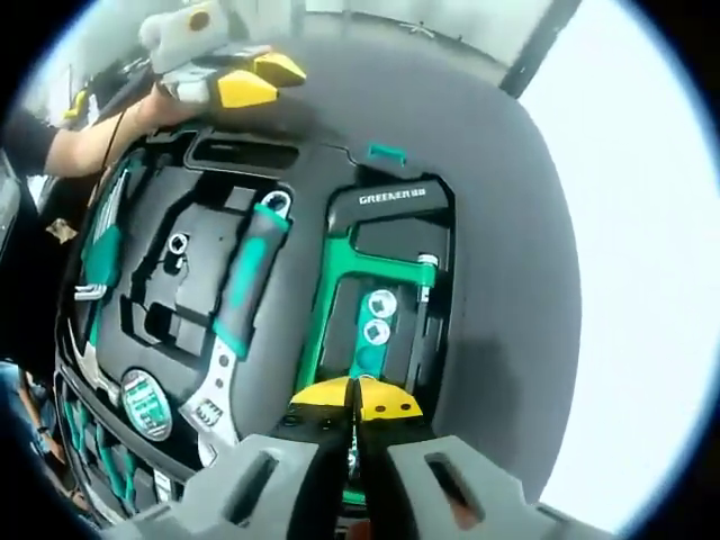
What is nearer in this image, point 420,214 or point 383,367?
point 383,367

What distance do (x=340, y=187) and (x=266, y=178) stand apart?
0.056 metres

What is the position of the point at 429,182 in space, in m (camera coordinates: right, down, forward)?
(0.057, -0.068, 0.174)

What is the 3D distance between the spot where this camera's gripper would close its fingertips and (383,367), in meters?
0.007

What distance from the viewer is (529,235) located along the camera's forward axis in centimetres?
22.0

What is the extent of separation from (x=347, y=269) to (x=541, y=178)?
1.147 ft

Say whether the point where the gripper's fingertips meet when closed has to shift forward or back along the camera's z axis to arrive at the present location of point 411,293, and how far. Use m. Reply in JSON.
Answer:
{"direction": "forward", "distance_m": 0.022}

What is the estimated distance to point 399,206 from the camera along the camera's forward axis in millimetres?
165

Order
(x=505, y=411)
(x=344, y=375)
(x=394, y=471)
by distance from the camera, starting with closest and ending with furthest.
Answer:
(x=394, y=471) → (x=344, y=375) → (x=505, y=411)

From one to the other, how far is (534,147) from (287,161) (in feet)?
1.390

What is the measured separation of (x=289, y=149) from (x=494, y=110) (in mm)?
393

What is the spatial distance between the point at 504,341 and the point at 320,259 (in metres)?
0.165

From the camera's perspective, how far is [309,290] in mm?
139

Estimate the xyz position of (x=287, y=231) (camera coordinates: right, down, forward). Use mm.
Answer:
(-45, -24, 148)

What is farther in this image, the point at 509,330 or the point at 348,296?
the point at 509,330

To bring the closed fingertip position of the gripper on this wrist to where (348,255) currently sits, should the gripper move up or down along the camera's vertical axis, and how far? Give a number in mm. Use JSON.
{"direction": "up", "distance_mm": 64}

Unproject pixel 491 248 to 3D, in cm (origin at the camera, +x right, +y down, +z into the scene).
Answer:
(12.3, -1.9, 19.5)

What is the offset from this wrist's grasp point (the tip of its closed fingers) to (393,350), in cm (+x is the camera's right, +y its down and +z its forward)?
(1.0, -0.6, 0.8)

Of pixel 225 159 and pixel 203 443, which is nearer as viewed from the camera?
pixel 203 443

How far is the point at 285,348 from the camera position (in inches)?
5.00

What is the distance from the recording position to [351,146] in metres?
0.179

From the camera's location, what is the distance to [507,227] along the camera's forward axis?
0.214m

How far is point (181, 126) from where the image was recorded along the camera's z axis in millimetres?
166

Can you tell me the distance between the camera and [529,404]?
15.6 cm

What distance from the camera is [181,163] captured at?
0.153 m

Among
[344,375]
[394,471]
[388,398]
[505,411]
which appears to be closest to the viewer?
[394,471]

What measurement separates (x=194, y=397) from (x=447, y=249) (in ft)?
0.658
